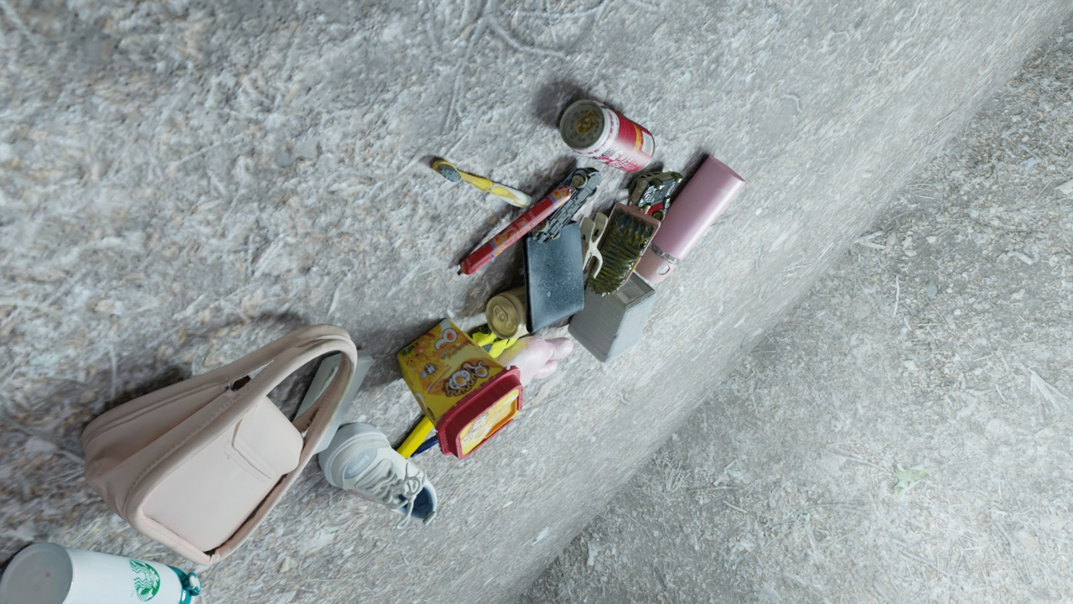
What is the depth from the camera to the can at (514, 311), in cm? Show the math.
Opposite edges: (498, 337), (568, 317)
True size parallel to the image plane: about 9.2 cm
Size in the image = sqrt((568 - 498)^2 + (337 - 317)^2) = 73 px
Focal length: about 770 px
Distance = focal length * true size / size in the image = 770 * 9.2 / 73 = 97.0 cm
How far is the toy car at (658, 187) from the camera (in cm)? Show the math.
Opposite edges: (632, 181), (681, 181)
True size parallel to the image plane: about 6.3 cm
Size in the image = 681 - 632 = 49 px
Distance = focal length * true size / size in the image = 770 * 6.3 / 49 = 99.0 cm
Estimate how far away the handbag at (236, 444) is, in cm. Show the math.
Opposite edges: (85, 477), (357, 361)
True size parallel to the image plane: about 26.3 cm
Size in the image = sqrt((357 - 85)^2 + (477 - 361)^2) = 296 px
Distance = focal length * true size / size in the image = 770 * 26.3 / 296 = 68.4 cm
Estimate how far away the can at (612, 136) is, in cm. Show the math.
Opposite edges: (560, 117), (654, 151)
True size parallel to the image plane: about 10.3 cm
Size in the image = sqrt((654 - 560)^2 + (151 - 117)^2) = 100 px
Distance = focal length * true size / size in the image = 770 * 10.3 / 100 = 79.3 cm
